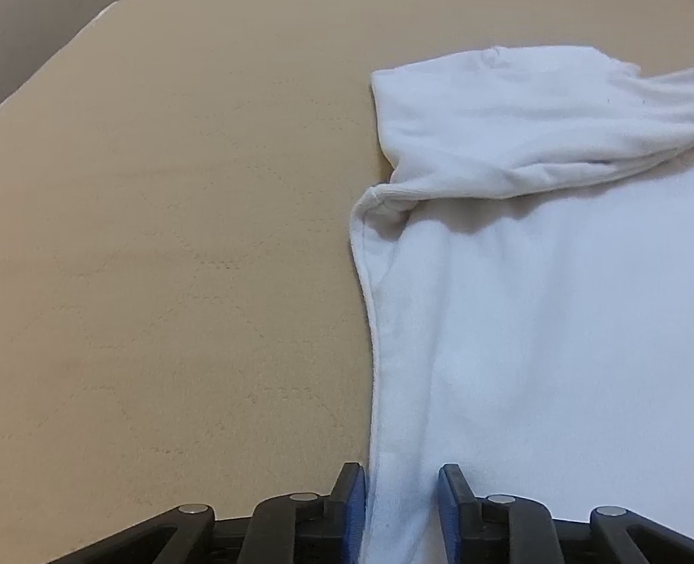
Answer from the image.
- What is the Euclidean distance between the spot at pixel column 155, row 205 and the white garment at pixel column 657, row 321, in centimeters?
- Approx. 29.3 cm.
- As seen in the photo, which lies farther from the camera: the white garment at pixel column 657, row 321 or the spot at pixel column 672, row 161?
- The spot at pixel column 672, row 161.
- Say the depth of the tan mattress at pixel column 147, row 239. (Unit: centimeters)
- Approx. 28.7 cm.
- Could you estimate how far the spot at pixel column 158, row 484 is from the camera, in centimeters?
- Approx. 19.0 cm.
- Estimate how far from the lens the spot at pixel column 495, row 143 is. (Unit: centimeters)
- Approx. 29.2 cm.
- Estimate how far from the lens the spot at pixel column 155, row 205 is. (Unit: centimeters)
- Approx. 30.8 cm.
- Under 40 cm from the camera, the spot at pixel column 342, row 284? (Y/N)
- Y.
